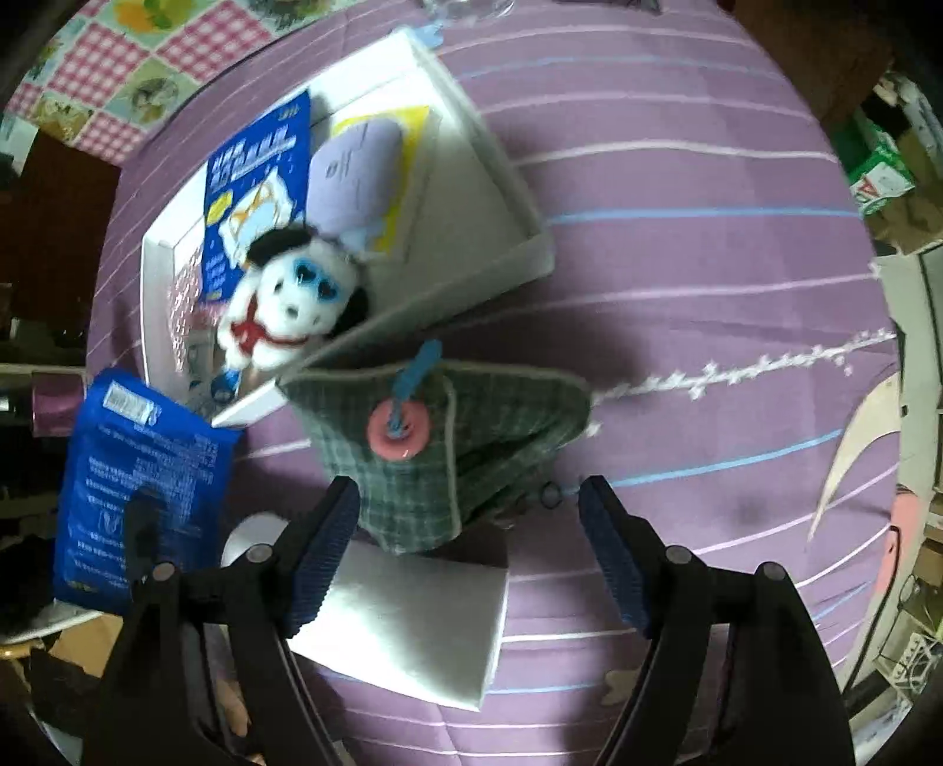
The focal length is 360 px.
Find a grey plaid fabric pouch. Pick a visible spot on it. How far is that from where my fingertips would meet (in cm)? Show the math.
Where the fingertips would meet: at (470, 488), depth ≈ 12.9 cm
Grey plaid fabric pouch: at (502, 421), depth ≈ 12.9 cm
Ahead = object depth − fingertip depth = 12.9 − 12.9 = 0.0 cm
Right of the fingertips ≈ 1.1 cm
Down from the fingertips ≈ -2.5 cm
Total distance = √(ahead² + right² + down²) = √(0.0² + 1.1² + (-2.5)²) = 2.7 cm
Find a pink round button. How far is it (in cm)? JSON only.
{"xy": [414, 413], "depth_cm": 12.9}
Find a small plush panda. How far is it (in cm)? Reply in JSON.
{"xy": [299, 293], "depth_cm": 14.3}
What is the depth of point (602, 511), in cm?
8.9
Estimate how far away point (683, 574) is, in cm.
6.1
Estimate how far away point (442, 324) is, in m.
0.171
